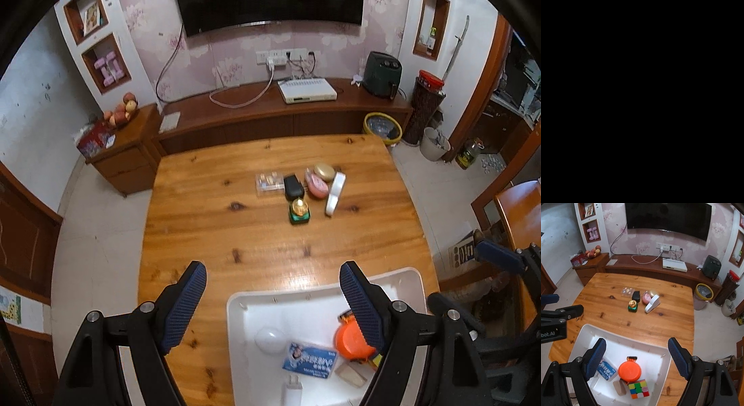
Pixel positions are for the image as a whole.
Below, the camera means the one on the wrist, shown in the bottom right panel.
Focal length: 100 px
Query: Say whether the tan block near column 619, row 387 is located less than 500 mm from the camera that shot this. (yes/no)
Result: yes
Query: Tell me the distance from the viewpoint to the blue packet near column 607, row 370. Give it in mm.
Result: 245 mm
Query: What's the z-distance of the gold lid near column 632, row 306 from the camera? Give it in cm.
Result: 39.6 cm
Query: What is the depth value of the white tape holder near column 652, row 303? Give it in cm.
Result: 39.9 cm
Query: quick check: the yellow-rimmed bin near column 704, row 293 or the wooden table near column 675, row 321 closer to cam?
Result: the wooden table
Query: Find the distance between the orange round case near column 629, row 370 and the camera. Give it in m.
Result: 0.244 m
